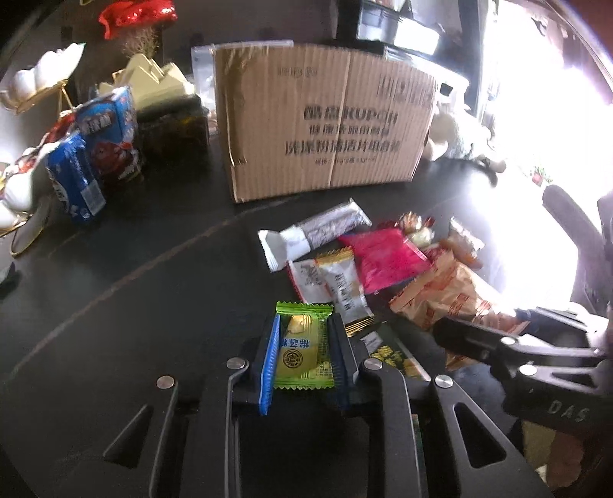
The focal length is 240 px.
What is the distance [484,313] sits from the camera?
106 millimetres

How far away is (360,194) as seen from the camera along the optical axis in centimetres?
25.4

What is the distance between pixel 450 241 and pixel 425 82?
16.5 centimetres

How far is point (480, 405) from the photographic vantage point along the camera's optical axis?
113 mm

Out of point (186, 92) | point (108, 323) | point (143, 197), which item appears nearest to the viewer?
point (108, 323)

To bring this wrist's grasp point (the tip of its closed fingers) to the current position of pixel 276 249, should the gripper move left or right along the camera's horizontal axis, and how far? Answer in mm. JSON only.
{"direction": "left", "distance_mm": 20}

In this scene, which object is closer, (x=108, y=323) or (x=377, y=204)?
(x=108, y=323)

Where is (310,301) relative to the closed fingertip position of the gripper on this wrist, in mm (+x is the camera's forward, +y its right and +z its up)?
(22, 5, 8)

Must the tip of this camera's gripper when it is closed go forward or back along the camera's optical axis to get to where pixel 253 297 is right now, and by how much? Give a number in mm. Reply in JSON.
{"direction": "forward", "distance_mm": 33}

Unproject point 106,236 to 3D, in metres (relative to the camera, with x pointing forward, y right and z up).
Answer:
(0.188, -0.214, 0.025)

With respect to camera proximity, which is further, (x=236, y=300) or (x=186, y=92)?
(x=186, y=92)

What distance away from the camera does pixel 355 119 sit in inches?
7.30

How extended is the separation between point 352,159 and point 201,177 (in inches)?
7.09

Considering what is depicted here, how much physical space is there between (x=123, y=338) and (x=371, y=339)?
0.175m

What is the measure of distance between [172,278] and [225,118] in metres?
0.132

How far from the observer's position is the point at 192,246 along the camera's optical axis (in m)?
0.189

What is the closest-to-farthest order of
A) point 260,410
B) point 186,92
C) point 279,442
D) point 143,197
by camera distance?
point 260,410, point 279,442, point 143,197, point 186,92

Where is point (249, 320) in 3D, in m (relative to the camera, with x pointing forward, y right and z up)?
(0.152, -0.037, -0.040)

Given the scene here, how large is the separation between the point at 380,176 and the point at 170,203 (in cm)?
24.2

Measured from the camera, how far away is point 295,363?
0.108m

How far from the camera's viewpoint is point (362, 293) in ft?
0.499

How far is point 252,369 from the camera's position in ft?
0.256

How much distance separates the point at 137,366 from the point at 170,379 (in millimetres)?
90

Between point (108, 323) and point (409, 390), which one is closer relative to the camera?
point (409, 390)

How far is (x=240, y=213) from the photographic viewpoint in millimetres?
220

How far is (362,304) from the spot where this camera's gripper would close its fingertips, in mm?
44

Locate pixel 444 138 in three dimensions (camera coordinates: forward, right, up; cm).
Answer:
(35.4, 27.6, 23.9)
